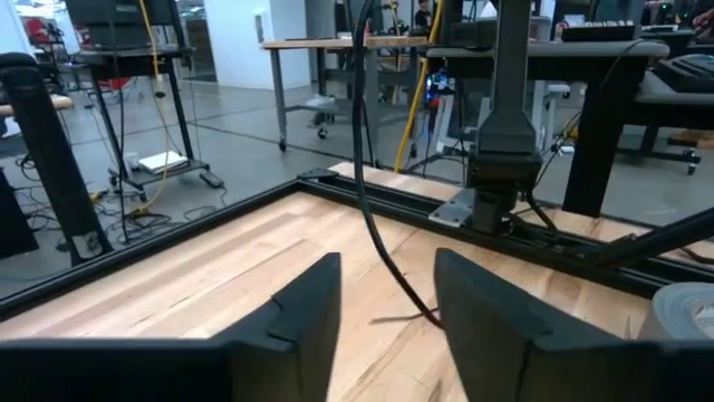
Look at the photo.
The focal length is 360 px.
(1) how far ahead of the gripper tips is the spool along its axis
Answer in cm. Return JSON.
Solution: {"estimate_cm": 15.8}
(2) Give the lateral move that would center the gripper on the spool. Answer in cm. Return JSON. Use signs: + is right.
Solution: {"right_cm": 26.3}
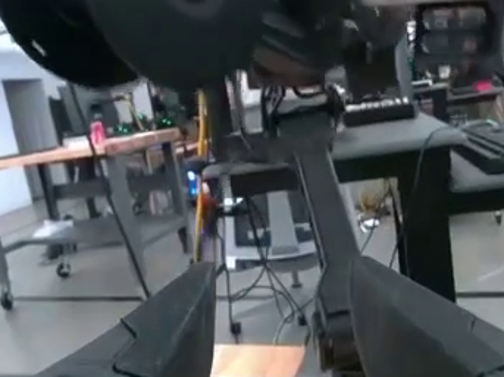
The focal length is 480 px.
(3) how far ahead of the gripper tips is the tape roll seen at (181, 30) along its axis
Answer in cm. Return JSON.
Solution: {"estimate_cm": 1.3}
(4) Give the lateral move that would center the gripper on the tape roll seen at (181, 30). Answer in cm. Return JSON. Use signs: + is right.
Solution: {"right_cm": -2.4}
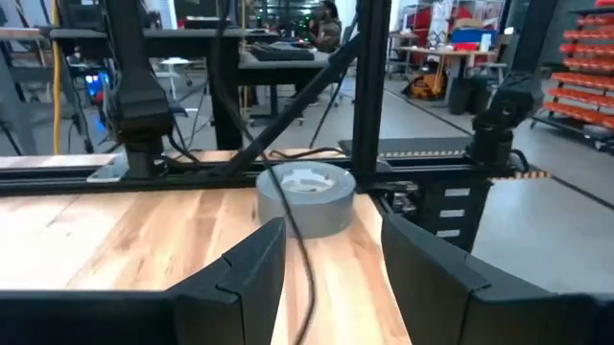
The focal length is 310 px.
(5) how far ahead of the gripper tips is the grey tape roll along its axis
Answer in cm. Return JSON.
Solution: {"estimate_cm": 31.6}
